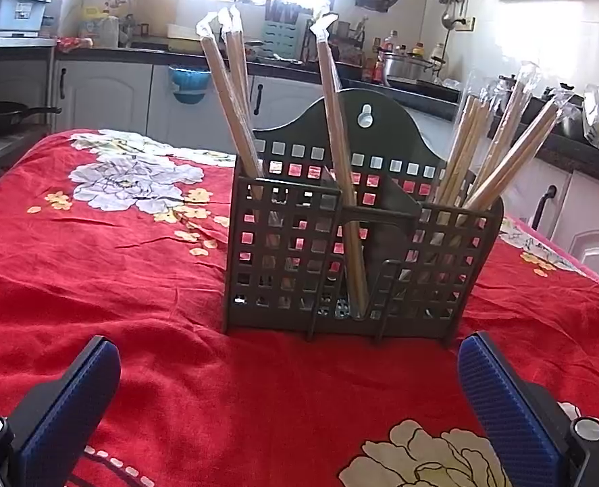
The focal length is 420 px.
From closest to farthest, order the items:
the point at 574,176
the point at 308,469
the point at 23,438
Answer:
the point at 23,438 → the point at 308,469 → the point at 574,176

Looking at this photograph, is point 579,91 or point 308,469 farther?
point 579,91

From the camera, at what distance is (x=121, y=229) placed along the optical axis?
1.200 feet

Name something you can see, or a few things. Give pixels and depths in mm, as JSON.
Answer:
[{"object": "red flowered tablecloth", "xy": [175, 406], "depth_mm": 196}, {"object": "dark grid-walled utensil holder", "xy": [350, 259], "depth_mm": 263}]

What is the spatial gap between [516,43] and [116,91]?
165.2 centimetres

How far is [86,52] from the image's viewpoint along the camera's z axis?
1.376 metres

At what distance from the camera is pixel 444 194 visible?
12.01 inches

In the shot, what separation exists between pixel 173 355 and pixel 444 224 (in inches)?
7.33

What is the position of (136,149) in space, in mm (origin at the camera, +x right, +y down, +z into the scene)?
(-236, -136, 563)

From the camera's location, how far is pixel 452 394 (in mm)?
241

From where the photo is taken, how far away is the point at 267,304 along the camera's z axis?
272mm

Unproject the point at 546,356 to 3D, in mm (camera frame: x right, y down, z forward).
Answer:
(201, 92, 287)

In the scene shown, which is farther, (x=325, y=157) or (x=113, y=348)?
(x=325, y=157)

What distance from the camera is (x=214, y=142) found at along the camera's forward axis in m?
1.658

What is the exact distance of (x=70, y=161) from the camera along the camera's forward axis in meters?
0.476

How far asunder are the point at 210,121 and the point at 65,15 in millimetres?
964

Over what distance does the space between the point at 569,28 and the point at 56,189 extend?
62.83 inches

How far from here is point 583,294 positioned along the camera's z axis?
1.219 ft
